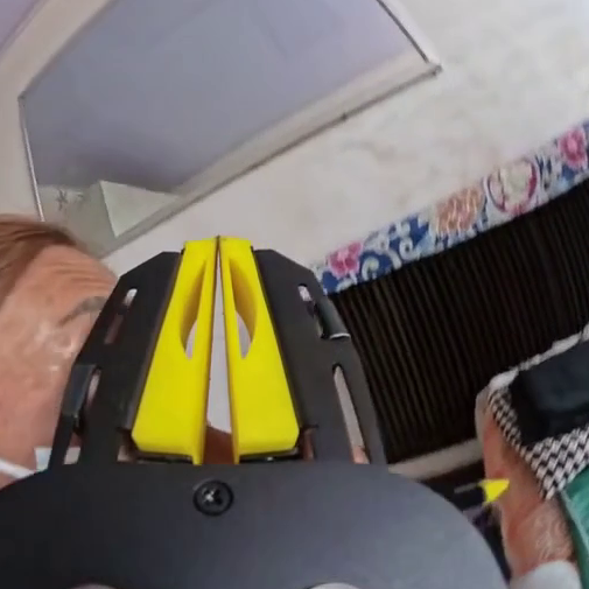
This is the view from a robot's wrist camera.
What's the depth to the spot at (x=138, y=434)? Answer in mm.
59 mm
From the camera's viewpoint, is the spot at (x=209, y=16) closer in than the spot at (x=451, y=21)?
No
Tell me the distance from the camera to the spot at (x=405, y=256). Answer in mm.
939 mm
